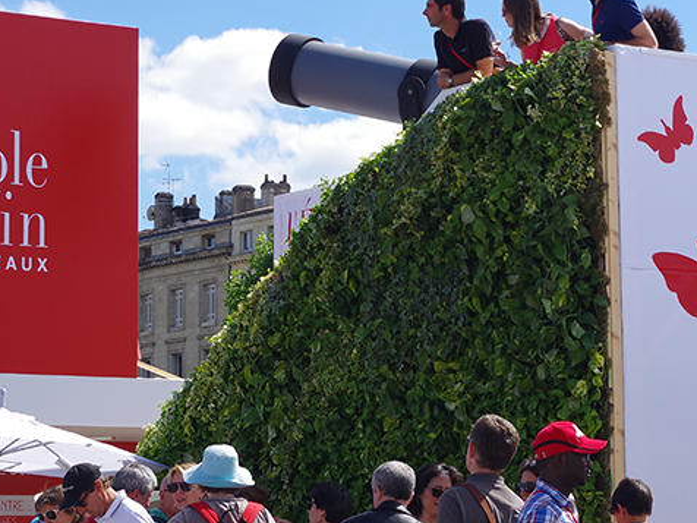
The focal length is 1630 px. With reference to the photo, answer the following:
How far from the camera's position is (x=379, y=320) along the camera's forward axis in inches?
353

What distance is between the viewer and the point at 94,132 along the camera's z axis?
1387 centimetres

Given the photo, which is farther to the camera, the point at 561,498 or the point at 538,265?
the point at 538,265

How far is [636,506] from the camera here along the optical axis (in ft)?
20.0

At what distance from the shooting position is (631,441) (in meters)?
7.88

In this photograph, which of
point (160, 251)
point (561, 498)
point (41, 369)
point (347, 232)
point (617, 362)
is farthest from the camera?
point (160, 251)

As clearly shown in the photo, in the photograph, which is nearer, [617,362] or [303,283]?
[617,362]

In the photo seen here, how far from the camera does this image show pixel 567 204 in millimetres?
8037

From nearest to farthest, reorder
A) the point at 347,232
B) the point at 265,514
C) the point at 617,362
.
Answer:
the point at 265,514, the point at 617,362, the point at 347,232

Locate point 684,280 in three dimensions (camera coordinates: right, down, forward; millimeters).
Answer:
(1697, 97, 8157)

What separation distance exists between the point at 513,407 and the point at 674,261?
110cm

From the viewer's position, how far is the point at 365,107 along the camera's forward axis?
12.3m

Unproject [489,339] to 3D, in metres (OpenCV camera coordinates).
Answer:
(0.72, 0.40, 8.28)

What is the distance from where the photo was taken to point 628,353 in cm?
794

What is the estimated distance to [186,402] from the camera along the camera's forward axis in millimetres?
10516

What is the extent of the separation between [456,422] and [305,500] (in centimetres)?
135

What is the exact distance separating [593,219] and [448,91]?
53.3 inches

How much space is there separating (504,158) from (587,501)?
1807mm

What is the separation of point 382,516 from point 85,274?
836 cm

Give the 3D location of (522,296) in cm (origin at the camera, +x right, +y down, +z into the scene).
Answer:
(88, 18, 820)

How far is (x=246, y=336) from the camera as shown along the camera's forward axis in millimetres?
9958

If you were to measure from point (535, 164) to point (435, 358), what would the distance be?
116cm

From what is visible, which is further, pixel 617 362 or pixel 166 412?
pixel 166 412
